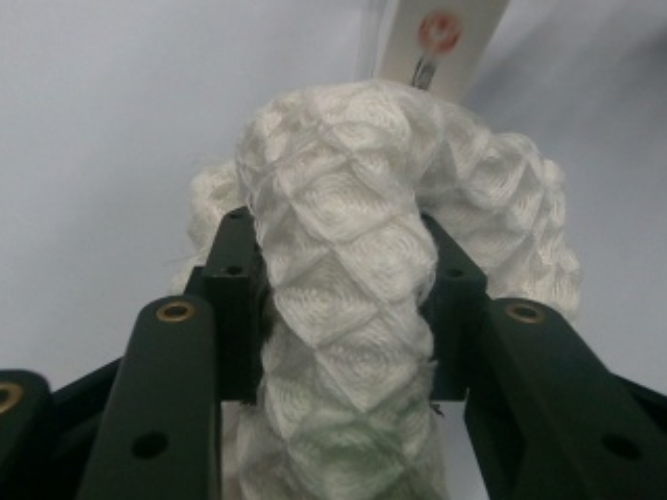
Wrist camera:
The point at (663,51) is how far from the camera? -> 27.6 cm
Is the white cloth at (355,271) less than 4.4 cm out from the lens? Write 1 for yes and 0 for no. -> 0
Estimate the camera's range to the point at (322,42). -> 24.5 cm
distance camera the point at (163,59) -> 22.5 cm
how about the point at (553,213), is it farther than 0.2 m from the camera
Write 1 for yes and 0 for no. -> 0
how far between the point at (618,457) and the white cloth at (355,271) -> 4.0 cm
